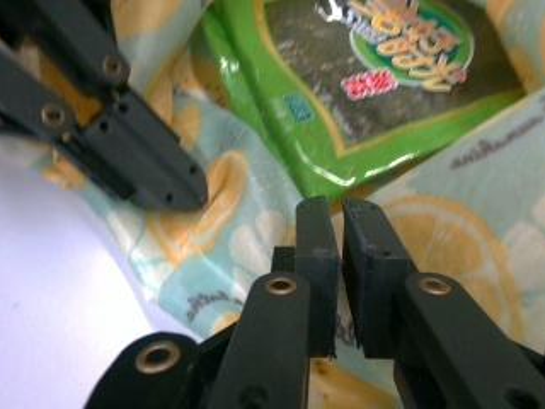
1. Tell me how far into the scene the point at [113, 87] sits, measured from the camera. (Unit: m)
Close to 0.110 m.
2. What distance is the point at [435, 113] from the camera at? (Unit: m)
The point at [435, 113] sits about 0.130 m away.
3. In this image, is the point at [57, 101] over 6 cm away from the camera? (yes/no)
Yes
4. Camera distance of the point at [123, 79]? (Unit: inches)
It's 4.2 in away.
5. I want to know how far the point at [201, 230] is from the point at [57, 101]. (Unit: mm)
Around 51 mm.
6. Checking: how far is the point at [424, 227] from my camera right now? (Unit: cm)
About 8.4 cm.
